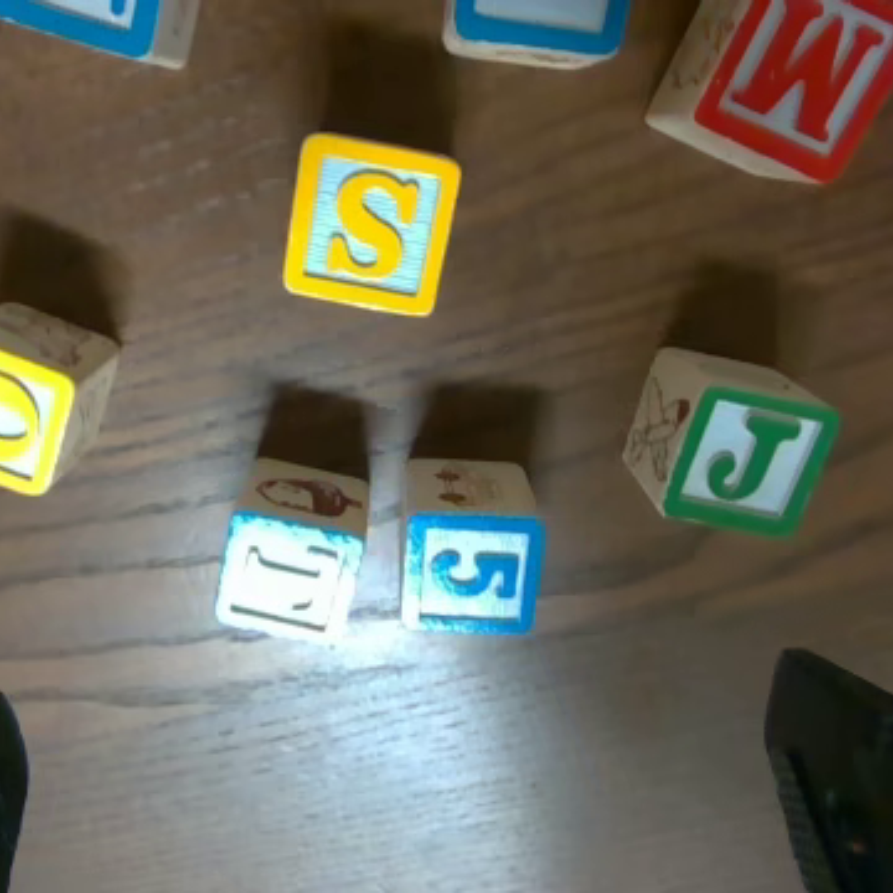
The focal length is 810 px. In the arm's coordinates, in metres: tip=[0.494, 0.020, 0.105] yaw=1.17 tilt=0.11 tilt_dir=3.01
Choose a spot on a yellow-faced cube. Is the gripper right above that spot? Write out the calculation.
Yellow-faced cube: pixel (373, 189)
Spot straight below the gripper: (384, 442)
Offset right in the image: about -0.002 m
Offset up in the image: about 0.060 m
Image right, in the arm's axes = (cos(yaw), sin(yaw)) = (cos(1.17), sin(1.17)) = (0.390, 0.921)
Image up, in the arm's axes = (-sin(yaw), cos(yaw)) = (-0.921, 0.390)
Move = offset right * image right + offset up * image up = -0.002 * (0.390, 0.921) + 0.060 * (-0.921, 0.390) = (-0.056, 0.022) m
New position = tip + move = (0.494, 0.020) + (-0.056, 0.022) = (0.438, 0.042) m
Length of the move = sqrt((-0.056)^2 + 0.022^2) = 0.060 m
Lined up (within 0.02 m)? 0.060 >= 0.02, so no
